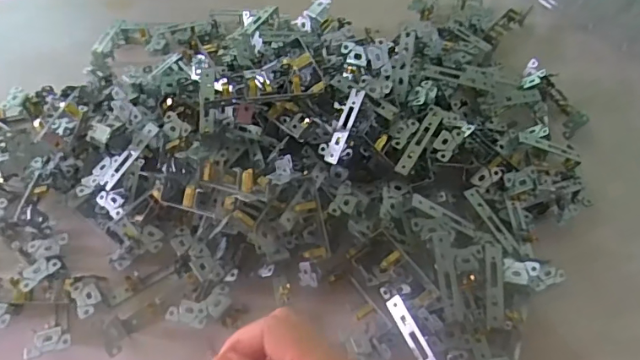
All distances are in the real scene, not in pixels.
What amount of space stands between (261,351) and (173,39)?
17.98 inches

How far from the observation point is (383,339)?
1.290 feet

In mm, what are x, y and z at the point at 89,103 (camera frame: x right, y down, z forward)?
(-233, -77, 485)

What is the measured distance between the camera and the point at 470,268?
1.263 feet

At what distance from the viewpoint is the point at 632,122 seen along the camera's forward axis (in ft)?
1.808

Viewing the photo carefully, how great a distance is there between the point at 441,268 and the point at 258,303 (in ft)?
0.515

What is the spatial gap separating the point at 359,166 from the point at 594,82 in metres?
0.332

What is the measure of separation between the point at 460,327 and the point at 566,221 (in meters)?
0.156

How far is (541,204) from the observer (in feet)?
1.497

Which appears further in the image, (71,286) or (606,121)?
(606,121)

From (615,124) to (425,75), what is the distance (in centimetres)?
24.0

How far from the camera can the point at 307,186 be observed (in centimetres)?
40.9

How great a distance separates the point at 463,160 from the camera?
1.599 feet

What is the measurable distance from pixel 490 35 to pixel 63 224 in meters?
0.529

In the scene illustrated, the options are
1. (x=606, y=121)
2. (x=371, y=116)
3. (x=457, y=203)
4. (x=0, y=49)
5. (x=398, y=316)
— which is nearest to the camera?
(x=398, y=316)

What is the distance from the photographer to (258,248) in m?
0.405

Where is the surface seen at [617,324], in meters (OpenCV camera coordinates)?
(0.251, 0.122, 0.407)

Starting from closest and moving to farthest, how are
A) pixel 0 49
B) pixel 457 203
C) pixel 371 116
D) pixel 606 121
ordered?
pixel 371 116 → pixel 457 203 → pixel 606 121 → pixel 0 49

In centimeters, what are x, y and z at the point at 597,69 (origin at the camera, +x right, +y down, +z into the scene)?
(34.1, -13.5, 59.1)

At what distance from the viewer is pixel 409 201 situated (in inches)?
16.14

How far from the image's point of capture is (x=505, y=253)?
41.7cm

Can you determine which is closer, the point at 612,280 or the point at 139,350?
the point at 139,350

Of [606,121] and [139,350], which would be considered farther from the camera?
[606,121]
